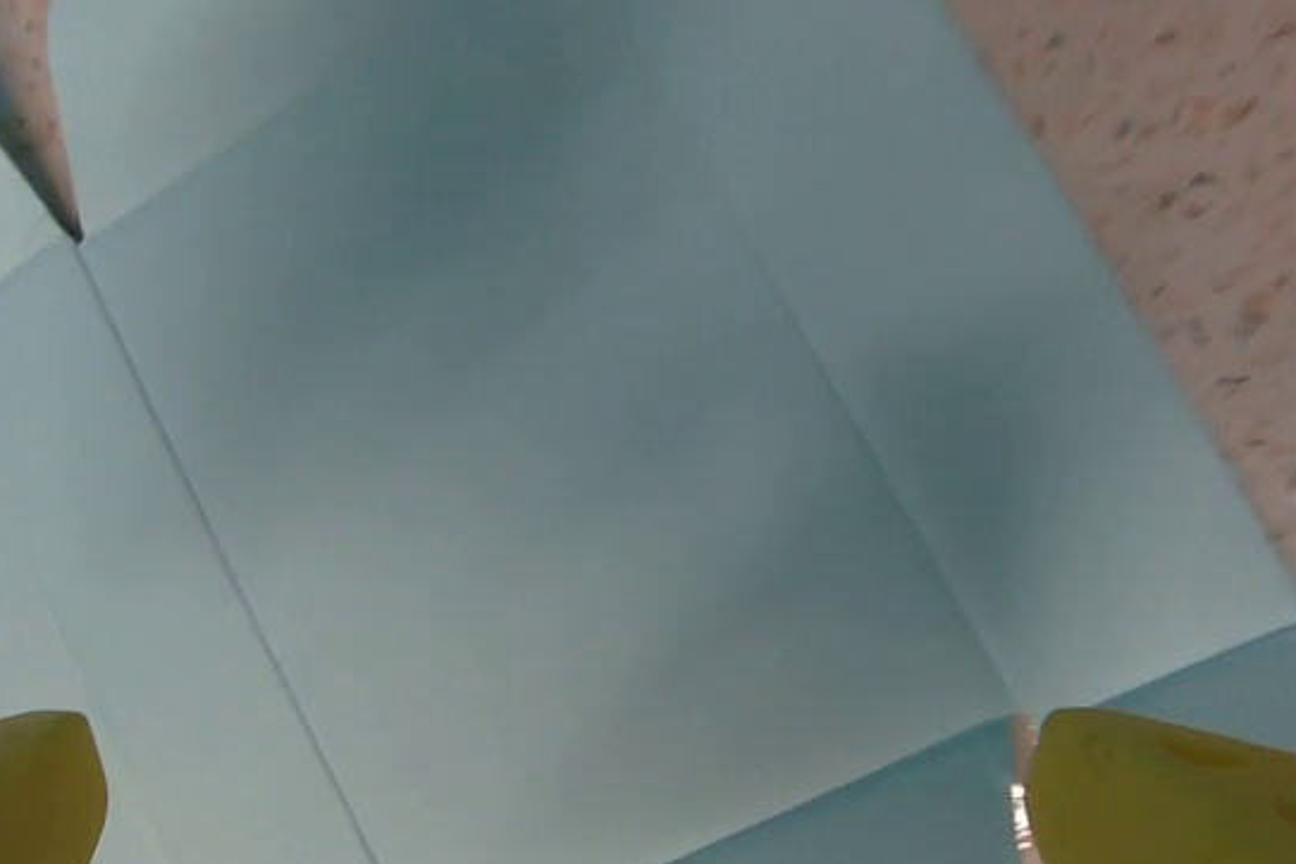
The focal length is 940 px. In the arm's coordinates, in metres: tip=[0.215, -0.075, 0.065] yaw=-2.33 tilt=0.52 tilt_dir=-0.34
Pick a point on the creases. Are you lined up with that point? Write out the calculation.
Creases: pixel (182, 449)
Going straight down, the gripper lands at: (638, 637)
Offset right in the image ≈ -0.080 m
Offset up in the image ≈ 0.029 m
Image right, in the arm's axes = (cos(yaw), sin(yaw)) = (cos(-2.33), sin(-2.33)) = (-0.688, -0.725)
Image up, in the arm's axes = (-sin(yaw), cos(yaw)) = (0.725, -0.688)
Move = offset right · image right + offset up · image up = -0.080 · (-0.688, -0.725) + 0.029 · (0.725, -0.688) = (0.076, 0.038) m
Goal = tip + move = (0.215, -0.075) + (0.076, 0.038) = (0.291, -0.037) m
Distance to move = √(0.076² + 0.038²) = 0.085 m
Lined up (within 0.02 m)? 0.085 ≥ 0.02, so no
